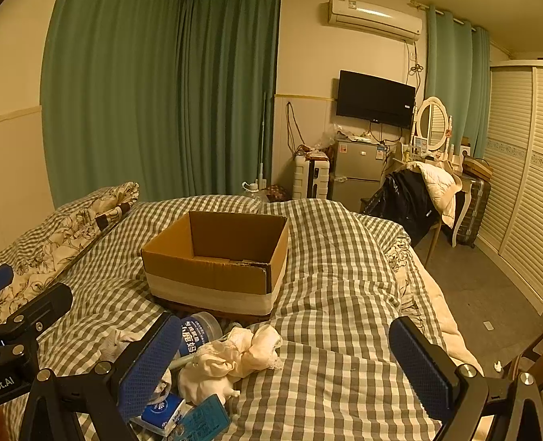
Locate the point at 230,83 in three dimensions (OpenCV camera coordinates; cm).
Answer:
(-39.6, -130.3, 207.8)

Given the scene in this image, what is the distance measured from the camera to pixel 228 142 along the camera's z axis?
2.33 m

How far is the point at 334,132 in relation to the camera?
212.6 centimetres

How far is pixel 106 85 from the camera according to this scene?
1.08 m

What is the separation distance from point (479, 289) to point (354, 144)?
152.9 centimetres

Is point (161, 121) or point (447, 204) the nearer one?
point (447, 204)

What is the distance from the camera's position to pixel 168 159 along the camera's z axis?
2132 mm

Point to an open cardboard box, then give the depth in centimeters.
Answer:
(214, 272), 34.1 centimeters

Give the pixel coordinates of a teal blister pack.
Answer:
[194, 429]

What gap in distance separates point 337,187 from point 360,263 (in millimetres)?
1583

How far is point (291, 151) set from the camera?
2.27 meters

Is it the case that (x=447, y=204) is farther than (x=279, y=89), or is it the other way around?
(x=279, y=89)

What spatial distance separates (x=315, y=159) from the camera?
73.05 inches

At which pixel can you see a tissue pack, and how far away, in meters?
(162, 413), 0.171 meters

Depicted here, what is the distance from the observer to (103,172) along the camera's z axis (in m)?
1.23

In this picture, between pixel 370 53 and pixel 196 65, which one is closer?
pixel 370 53

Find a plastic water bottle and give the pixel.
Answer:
(200, 332)

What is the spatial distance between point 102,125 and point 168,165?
999 millimetres

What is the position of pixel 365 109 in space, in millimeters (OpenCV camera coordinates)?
(830, -1026, 1982)

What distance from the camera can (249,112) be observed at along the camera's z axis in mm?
2219

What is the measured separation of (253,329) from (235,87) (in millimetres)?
2269
